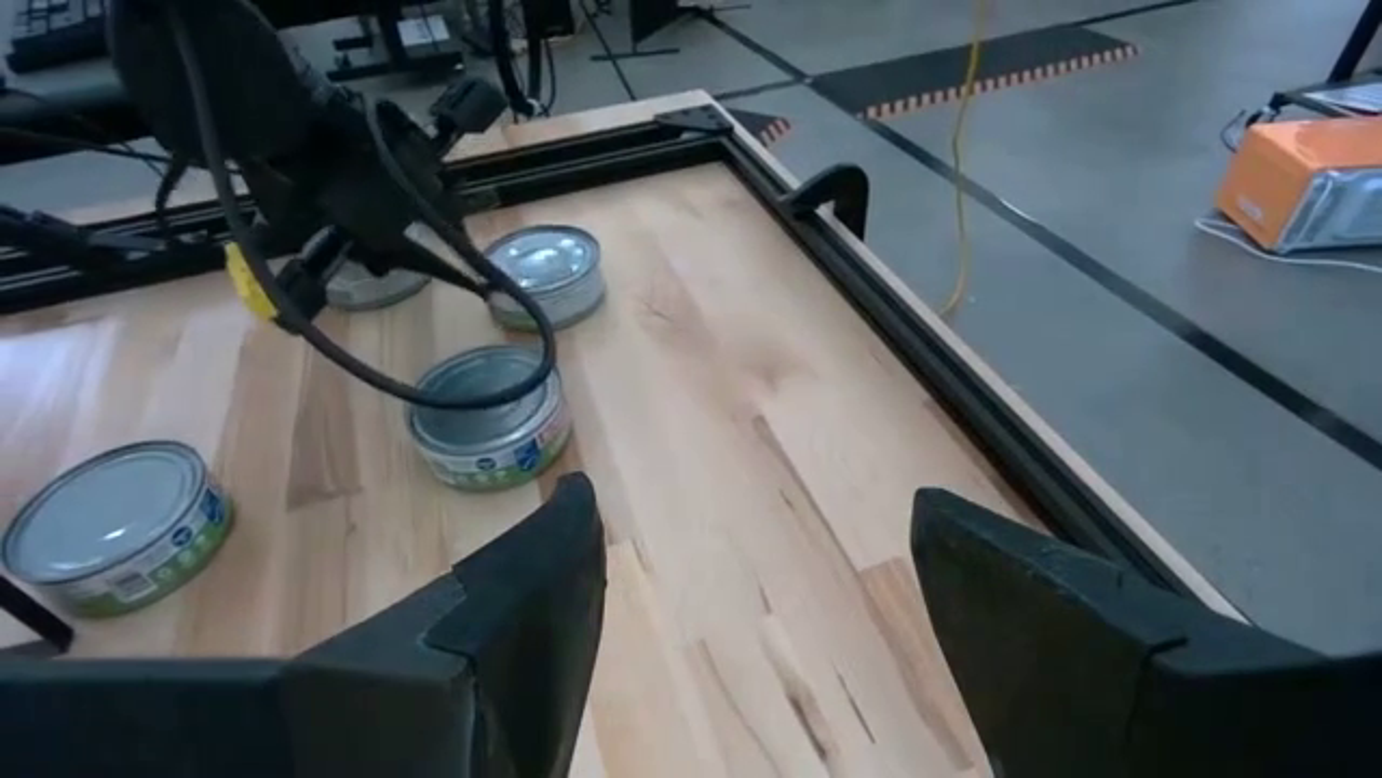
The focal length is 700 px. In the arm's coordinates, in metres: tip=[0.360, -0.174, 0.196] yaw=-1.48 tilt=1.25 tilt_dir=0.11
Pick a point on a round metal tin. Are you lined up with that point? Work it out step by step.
Round metal tin: at (486, 446)
Where the gripper would land, going straight down: below the picture
Error right in the picture ≈ -0.126 m
Error up in the picture ≈ 0.186 m
Picture right, in the arm's axes = (cos(yaw), sin(yaw)) = (cos(-1.48), sin(-1.48)) = (0.091, -0.996)
Picture up, in the arm's axes = (-sin(yaw), cos(yaw)) = (0.996, 0.091)
Move = error right × picture right + error up × picture up = -0.126 × (0.091, -0.996) + 0.186 × (0.996, 0.091) = (0.174, 0.142) m
Goal = tip + move = (0.360, -0.174) + (0.174, 0.142) = (0.534, -0.032) m
Distance to move = √(0.174² + 0.142²) = 0.225 m
Lined up (within 0.02 m)? 0.225 ≥ 0.02, so no
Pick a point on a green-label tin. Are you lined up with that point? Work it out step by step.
Green-label tin: at (122, 528)
Where the gripper would land, going straight down: below the picture
Error right in the picture ≈ -0.291 m
Error up in the picture ≈ 0.141 m
Picture right, in the arm's axes = (cos(yaw), sin(yaw)) = (cos(-1.48), sin(-1.48)) = (0.091, -0.996)
Picture up, in the arm's axes = (-sin(yaw), cos(yaw)) = (0.996, 0.091)
Move = error right × picture right + error up × picture up = -0.291 × (0.091, -0.996) + 0.141 × (0.996, 0.091) = (0.114, 0.303) m
Goal = tip + move = (0.360, -0.174) + (0.114, 0.303) = (0.474, 0.129) m
Distance to move = √(0.114² + 0.303²) = 0.324 m
Lined up (within 0.02 m)? 0.324 ≥ 0.02, so no
